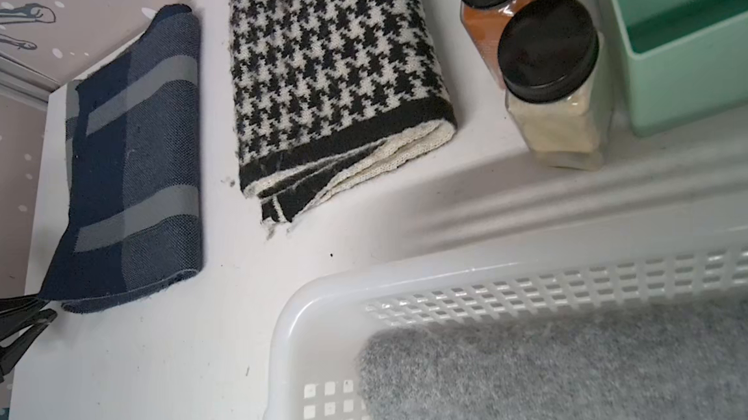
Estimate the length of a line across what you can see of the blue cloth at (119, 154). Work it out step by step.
True size ≈ 28.4 cm
Edge pixels: (119, 56), (121, 302)
Apparent size = √((121 − 119)² + (302 − 56)²) = 246 px
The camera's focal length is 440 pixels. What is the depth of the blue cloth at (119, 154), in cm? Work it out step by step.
Depth = focal length × true size ÷ apparent size = 440 × 28.4 ÷ 246 = 50.8 cm
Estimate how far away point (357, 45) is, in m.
0.323
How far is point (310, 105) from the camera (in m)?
0.339
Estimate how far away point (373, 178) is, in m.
0.354
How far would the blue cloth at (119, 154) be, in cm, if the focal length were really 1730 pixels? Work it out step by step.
Depth = focal length × true size ÷ apparent size = 1730 × 28.4 ÷ 246 = 199.7 cm
